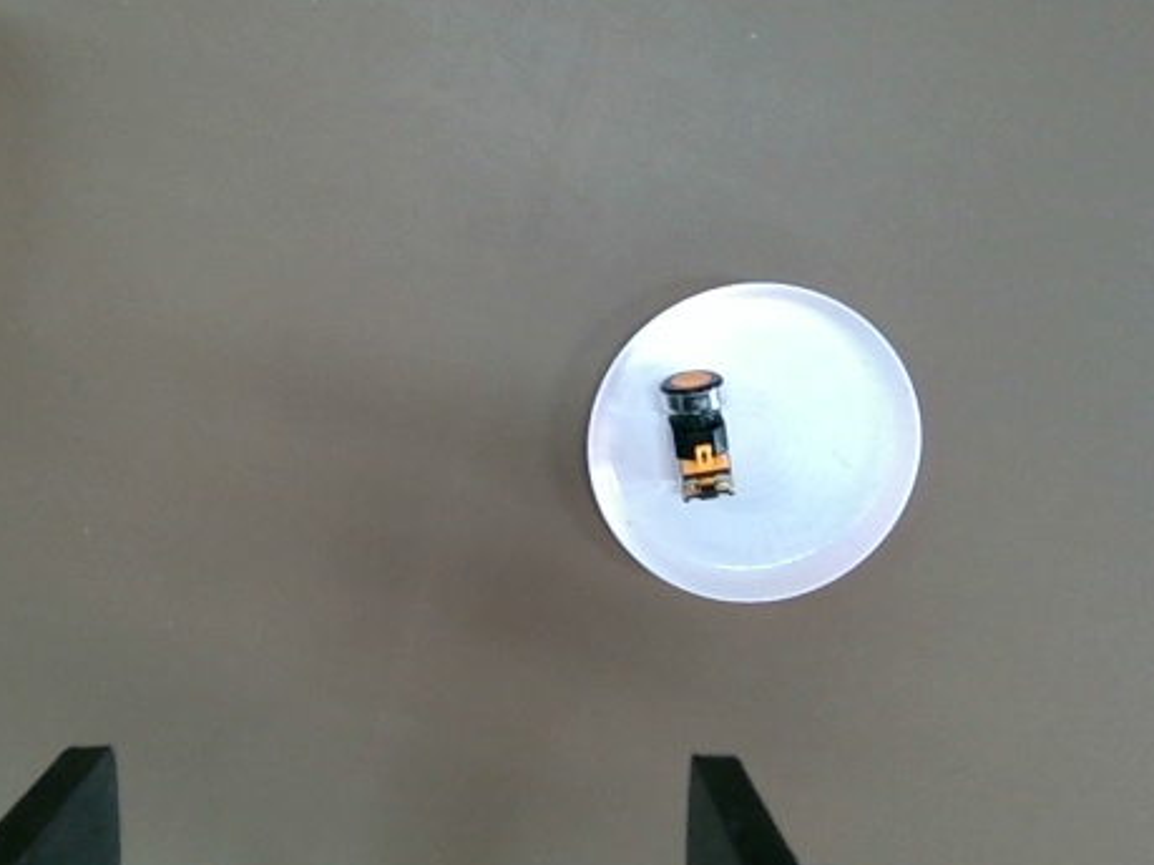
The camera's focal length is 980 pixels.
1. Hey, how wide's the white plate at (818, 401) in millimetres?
185 mm
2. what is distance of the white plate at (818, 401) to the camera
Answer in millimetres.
555 mm
